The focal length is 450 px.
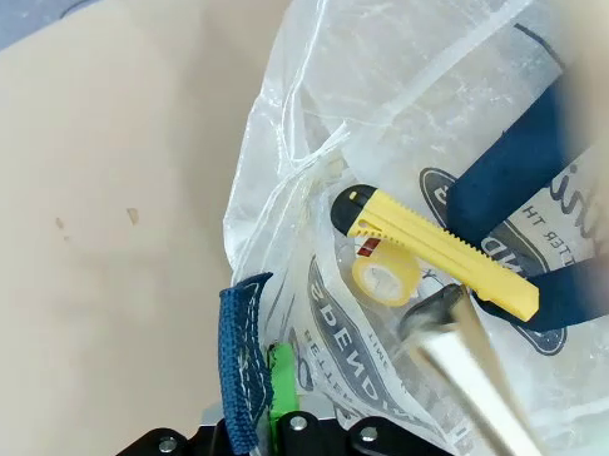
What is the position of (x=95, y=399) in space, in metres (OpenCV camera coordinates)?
(-0.159, 0.129, 0.304)

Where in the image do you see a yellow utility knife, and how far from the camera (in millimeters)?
(440, 248), 239 millimeters

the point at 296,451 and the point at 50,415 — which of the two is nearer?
the point at 296,451

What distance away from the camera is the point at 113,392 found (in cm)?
30.7

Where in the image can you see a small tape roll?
[385,277]

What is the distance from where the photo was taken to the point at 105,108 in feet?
1.072

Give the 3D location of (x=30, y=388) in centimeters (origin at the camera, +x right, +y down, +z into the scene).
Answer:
(-21.4, 12.4, 29.5)

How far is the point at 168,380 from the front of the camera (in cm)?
31.6

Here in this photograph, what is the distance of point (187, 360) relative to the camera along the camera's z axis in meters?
0.320

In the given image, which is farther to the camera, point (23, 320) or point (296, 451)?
point (23, 320)

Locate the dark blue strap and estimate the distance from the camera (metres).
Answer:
(243, 360), 0.108 metres

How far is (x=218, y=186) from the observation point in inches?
13.25

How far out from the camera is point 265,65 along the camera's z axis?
1.155 ft

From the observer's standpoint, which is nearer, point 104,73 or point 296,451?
point 296,451

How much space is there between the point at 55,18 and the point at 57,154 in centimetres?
118.4

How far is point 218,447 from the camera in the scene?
0.309 feet

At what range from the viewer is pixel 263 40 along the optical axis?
35.4 cm

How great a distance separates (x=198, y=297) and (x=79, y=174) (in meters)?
0.133

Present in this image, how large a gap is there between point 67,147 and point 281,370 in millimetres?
281

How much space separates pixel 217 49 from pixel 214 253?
0.543ft
